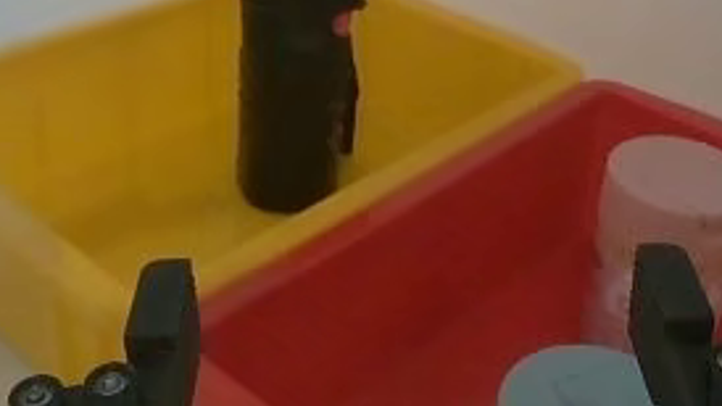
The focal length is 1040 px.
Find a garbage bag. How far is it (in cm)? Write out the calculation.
Position in the image: (306, 19)
Endpoints: (242, 13), (351, 26)
Apparent span = √((351 - 242)² + (26 - 13)²) = 110 px
Actual span ≈ 4.4 cm
Depth = focal length × actual span / apparent span = 1040 × 4.4 / 110 = 41.6 cm
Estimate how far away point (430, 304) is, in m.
0.37
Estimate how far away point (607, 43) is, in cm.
53.6
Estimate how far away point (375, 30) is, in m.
0.50
